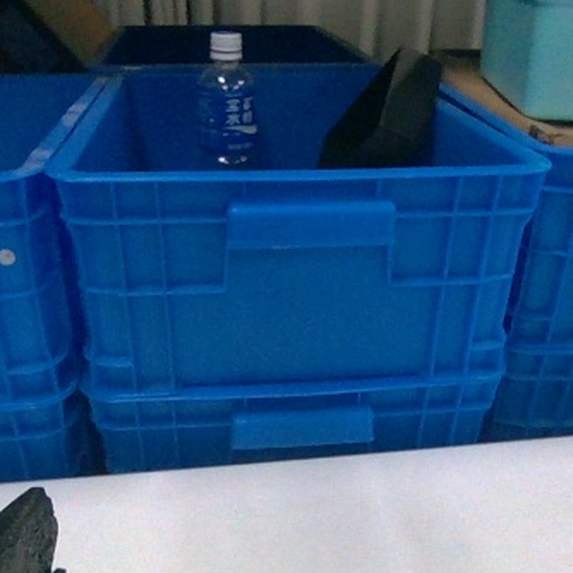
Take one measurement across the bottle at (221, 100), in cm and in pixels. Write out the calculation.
Physical size ≈ 5.4 cm
Opposite edges: (200, 101), (253, 99)
Apparent size = sqrt((253 - 200)^2 + (101 - 99)^2) = 53 px
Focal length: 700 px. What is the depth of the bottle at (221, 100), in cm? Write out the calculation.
Depth = focal length * physical size / apparent size = 700 * 5.4 / 53 = 71.3 cm
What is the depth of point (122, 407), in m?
0.494
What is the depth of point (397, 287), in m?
0.470
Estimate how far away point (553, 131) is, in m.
0.524
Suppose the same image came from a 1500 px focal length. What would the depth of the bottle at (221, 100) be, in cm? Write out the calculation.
Depth = focal length * physical size / apparent size = 1500 * 5.4 / 53 = 152.8 cm
